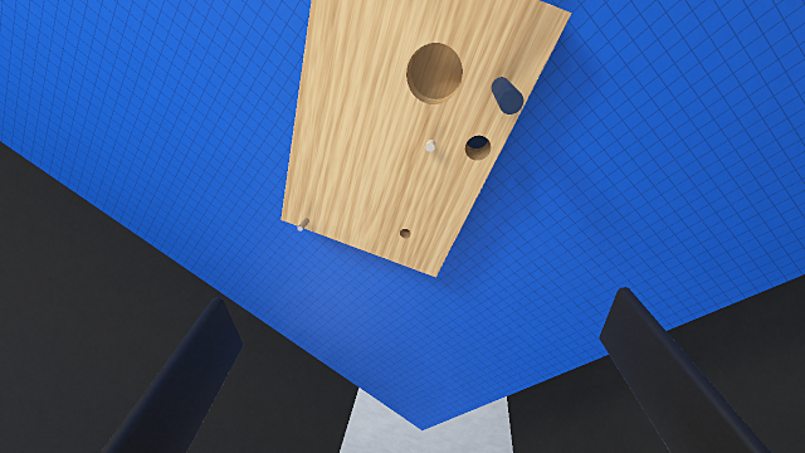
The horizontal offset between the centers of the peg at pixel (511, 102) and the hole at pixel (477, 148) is 1.5 inches.
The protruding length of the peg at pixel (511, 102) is 2.1 inches.
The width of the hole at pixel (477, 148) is 0.6 inches.
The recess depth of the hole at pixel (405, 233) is 0.4 inches.
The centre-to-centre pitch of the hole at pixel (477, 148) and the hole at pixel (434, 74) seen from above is 2.1 inches.
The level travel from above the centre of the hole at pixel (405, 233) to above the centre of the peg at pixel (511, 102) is 4.8 inches.
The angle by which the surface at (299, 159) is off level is 0 degrees.
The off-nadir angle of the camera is 32 degrees.
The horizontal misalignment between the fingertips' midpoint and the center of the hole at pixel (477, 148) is 0.9 inches.
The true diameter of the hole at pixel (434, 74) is 1.3 inches.
